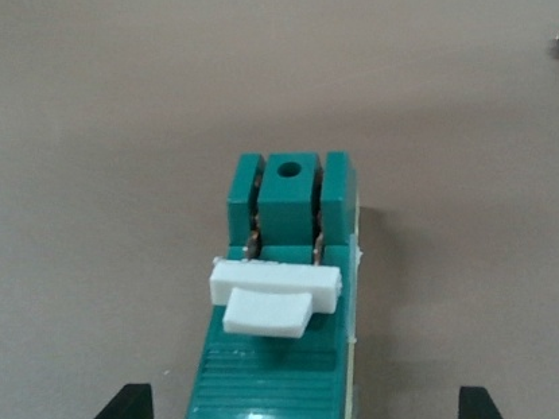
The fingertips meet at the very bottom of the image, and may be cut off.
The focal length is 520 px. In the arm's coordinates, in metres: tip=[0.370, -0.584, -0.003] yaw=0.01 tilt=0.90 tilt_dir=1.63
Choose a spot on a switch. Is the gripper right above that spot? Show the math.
Switch: pixel (275, 390)
Where the gripper would land: (305, 416)
Gap right in the picture ≈ -0.006 m
Gap up in the picture ≈ -0.004 m
Picture right, in the arm's axes = (cos(yaw), sin(yaw)) = (cos(0.01), sin(0.01)) = (1.000, 0.010)
Picture up, in the arm's axes = (-sin(yaw), cos(yaw)) = (-0.010, 1.000)
Move = gap right * picture right + gap up * picture up = -0.006 * (1.000, 0.010) + (-0.004) * (-0.010, 1.000) = (-0.006, -0.004) m
Target = tip + move = (0.370, -0.584) + (-0.006, -0.004) = (0.364, -0.588) m
Distance to move = sqrt((-0.006)^2 + (-0.004)^2) = 0.007 m
Lined up (within 0.02 m)? 0.007 < 0.02, so yes
